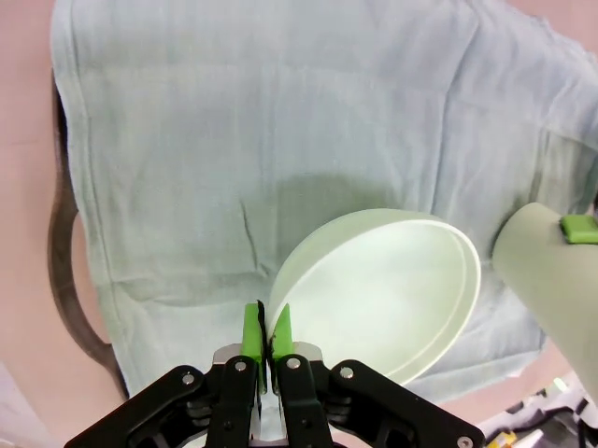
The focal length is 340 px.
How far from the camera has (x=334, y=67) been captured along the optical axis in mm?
156

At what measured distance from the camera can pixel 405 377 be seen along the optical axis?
7.17 inches

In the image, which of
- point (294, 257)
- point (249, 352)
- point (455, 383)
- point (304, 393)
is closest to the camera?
point (304, 393)

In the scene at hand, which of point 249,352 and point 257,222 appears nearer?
point 249,352

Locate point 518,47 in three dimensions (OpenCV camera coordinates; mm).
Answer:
(140, -114, 154)

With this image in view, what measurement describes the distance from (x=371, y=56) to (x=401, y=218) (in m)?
0.089

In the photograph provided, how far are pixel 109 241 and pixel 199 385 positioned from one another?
106mm

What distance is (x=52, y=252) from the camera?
13.4 centimetres

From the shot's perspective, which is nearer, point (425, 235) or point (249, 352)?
point (249, 352)

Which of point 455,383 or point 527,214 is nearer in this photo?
point 527,214

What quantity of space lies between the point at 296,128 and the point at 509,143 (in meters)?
0.151

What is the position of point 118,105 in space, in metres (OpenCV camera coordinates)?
(-0.084, -0.061, 0.142)

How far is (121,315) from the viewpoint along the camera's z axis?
18.0 cm

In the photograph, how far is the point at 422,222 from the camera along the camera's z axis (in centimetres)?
13.3

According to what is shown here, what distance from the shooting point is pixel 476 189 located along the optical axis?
8.00 inches

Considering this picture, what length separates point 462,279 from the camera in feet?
0.555

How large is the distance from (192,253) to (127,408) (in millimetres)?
104

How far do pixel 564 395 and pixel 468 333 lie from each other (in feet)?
2.298

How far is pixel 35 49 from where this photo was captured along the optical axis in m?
0.120

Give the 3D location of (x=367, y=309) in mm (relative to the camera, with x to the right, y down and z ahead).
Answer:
(43, 44, 185)

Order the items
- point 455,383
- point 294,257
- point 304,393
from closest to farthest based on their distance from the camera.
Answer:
point 304,393, point 294,257, point 455,383

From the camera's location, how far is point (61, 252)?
137 mm

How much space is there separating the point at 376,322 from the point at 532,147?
0.568 feet
